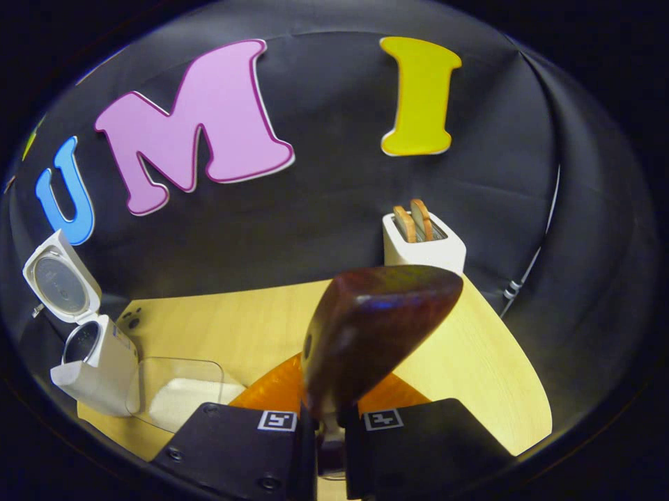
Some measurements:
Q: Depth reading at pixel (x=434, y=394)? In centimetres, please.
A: 24.7 centimetres
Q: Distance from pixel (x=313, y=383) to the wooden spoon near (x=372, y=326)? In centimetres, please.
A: 3.7 centimetres
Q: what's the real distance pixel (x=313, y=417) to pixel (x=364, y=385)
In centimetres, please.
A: 3.6 centimetres
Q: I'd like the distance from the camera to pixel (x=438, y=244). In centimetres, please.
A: 35.0 centimetres
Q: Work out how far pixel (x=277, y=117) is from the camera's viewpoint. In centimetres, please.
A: 29.4 centimetres
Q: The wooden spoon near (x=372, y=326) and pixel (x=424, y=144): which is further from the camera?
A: pixel (x=424, y=144)
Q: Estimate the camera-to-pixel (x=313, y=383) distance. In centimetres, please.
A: 6.5 centimetres
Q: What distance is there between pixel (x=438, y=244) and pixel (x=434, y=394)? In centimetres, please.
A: 27.8 centimetres
